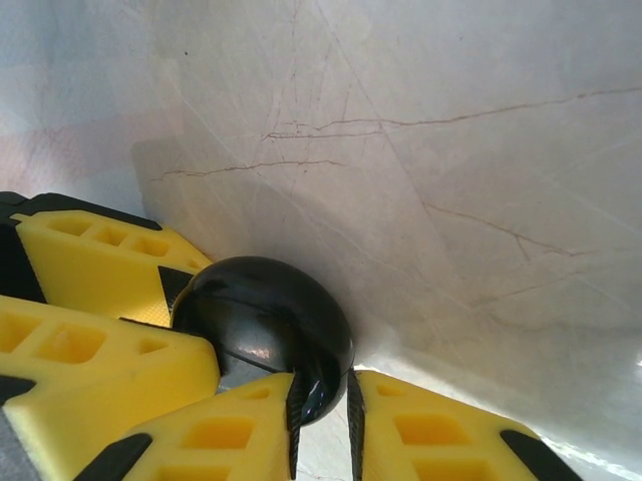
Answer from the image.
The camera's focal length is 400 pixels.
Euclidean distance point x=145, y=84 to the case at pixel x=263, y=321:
7.4 cm
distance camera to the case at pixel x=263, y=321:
9.1 cm
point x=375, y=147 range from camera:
7.8 cm
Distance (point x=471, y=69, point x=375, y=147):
2.2 cm
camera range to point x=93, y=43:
11.6 cm
